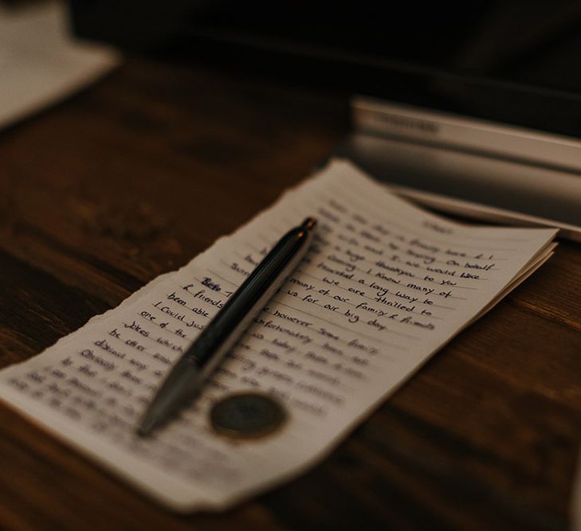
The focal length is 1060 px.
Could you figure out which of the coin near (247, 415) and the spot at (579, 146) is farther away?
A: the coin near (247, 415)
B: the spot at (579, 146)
B
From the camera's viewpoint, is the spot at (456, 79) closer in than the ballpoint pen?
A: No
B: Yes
A
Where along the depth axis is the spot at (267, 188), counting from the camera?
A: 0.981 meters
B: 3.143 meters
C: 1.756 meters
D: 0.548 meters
D
